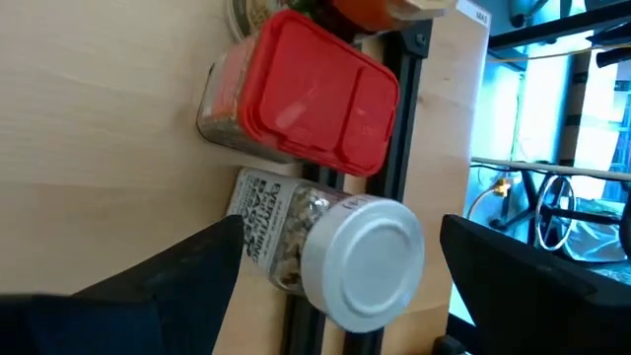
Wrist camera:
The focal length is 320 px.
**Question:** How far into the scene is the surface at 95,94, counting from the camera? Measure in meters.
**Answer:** 0.148 meters

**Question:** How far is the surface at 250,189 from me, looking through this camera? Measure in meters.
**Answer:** 0.162 meters

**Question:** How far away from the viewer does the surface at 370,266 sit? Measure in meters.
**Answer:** 0.105 meters

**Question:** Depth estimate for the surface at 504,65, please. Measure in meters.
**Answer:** 1.795 meters

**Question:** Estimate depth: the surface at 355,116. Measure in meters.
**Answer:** 0.127 meters

